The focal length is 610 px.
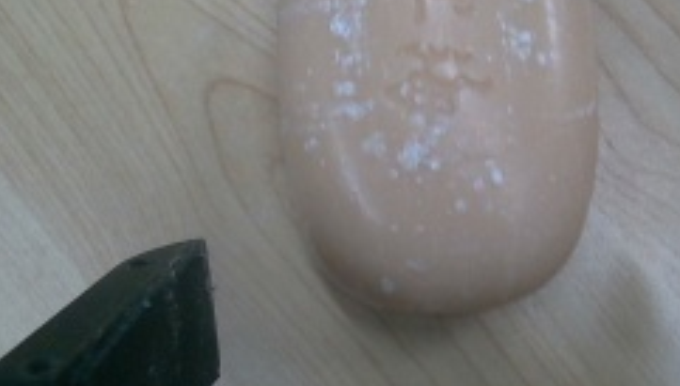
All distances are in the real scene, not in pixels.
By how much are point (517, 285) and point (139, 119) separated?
88 millimetres

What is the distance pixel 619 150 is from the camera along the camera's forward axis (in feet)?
0.398

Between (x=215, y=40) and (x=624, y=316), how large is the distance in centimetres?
10.4

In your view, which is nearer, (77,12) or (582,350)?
(582,350)

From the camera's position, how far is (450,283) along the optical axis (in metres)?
0.102

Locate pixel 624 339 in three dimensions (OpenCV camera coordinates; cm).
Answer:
(5.8, 3.0, 11.6)

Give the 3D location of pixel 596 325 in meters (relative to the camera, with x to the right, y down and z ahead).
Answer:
(0.052, 0.027, 0.117)

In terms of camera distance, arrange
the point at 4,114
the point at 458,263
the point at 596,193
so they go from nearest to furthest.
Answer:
1. the point at 458,263
2. the point at 596,193
3. the point at 4,114

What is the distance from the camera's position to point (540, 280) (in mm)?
104

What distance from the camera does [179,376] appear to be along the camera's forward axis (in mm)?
87

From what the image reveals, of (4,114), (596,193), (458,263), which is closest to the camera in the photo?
(458,263)

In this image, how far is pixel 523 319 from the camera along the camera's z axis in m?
0.120

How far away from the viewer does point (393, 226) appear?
0.102 m

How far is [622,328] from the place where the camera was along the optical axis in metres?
0.116

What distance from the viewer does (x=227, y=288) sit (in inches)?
5.16

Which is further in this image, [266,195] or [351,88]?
[266,195]

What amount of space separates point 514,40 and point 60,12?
0.101 meters

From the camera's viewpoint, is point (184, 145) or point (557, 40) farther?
point (184, 145)

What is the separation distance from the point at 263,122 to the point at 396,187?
1.74 inches

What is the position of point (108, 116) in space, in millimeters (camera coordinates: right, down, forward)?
(-49, -16, 141)

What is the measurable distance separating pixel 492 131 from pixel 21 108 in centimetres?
10.4

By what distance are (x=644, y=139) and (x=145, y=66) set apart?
10.7 centimetres

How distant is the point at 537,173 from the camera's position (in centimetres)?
9.9
